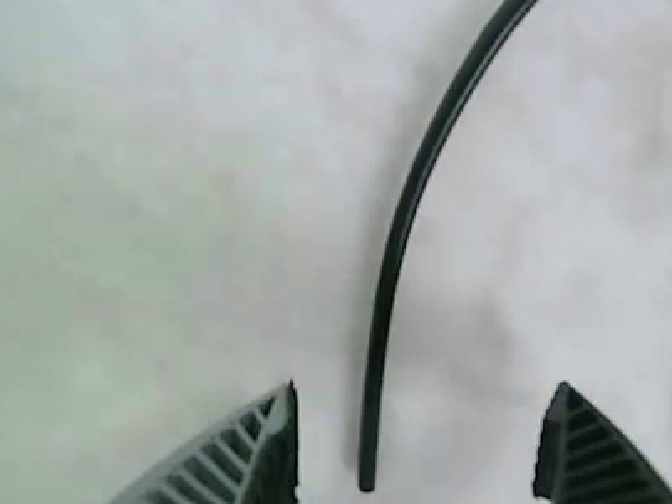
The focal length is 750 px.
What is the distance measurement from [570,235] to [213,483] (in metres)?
0.07

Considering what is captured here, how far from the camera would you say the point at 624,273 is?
0.413 feet

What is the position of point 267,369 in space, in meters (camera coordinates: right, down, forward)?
(-0.012, 0.021, 0.135)

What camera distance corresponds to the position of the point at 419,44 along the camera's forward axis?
119 millimetres

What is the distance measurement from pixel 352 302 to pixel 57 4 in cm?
6.8

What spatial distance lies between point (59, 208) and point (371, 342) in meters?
0.06

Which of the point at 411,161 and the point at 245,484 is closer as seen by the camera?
the point at 245,484

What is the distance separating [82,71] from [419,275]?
65mm

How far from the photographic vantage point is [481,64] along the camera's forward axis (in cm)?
11.6

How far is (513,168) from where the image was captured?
123mm

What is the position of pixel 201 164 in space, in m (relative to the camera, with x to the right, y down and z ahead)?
(-0.022, -0.014, 0.127)

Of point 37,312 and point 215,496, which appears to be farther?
point 37,312

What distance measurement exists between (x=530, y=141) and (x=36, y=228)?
0.277 feet

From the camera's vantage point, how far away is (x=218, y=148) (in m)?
0.13

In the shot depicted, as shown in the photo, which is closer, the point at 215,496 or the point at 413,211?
the point at 215,496

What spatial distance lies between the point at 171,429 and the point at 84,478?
20mm

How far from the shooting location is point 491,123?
122 mm

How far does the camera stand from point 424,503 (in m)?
0.14

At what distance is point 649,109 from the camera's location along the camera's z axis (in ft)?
0.39

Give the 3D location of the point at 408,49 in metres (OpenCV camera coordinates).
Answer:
(0.011, -0.032, 0.120)

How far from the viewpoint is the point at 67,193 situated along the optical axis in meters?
0.13
